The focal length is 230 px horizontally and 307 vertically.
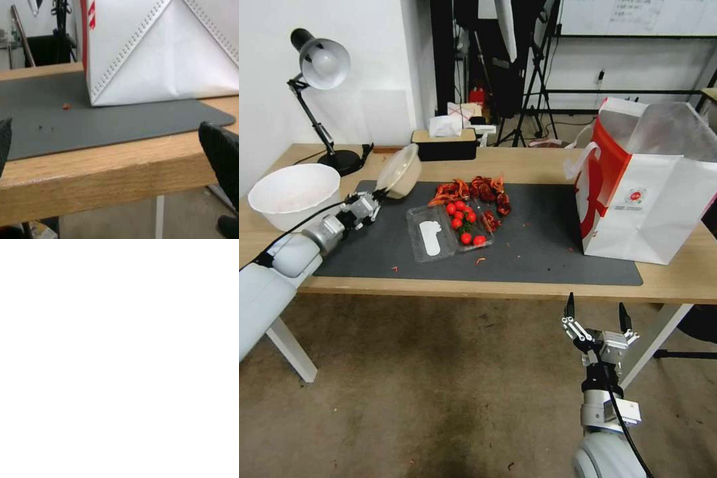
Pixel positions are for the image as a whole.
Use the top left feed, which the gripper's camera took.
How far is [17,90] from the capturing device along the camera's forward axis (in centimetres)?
38.5

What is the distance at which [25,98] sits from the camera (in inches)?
13.02

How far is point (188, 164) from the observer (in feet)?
0.547

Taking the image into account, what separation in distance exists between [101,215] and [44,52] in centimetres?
184.1

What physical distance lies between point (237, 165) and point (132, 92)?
0.178 metres

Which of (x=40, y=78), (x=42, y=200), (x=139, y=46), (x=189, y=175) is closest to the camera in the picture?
(x=42, y=200)

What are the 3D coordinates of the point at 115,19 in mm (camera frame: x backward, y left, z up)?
(-249, 5, 82)

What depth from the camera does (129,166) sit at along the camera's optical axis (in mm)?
155

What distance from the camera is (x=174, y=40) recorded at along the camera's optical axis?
269 mm

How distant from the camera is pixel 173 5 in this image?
262 mm

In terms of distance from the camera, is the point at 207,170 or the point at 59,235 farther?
the point at 59,235

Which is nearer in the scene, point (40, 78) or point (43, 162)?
point (43, 162)

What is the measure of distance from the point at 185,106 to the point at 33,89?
26.4 cm

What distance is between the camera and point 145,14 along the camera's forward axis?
0.841 ft

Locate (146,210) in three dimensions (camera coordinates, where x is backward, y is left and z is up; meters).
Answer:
(-1.523, -0.167, -0.445)

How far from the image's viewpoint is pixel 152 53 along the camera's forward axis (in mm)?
266

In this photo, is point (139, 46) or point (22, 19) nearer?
point (139, 46)

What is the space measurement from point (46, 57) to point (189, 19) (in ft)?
8.806

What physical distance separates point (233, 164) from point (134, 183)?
70 millimetres

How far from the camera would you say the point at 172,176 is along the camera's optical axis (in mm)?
165

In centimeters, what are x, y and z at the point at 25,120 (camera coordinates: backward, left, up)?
(-24.1, 10.5, -0.1)

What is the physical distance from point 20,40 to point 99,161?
2.576 metres

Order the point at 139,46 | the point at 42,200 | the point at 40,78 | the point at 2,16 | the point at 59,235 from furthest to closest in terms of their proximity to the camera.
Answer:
the point at 2,16, the point at 59,235, the point at 40,78, the point at 139,46, the point at 42,200
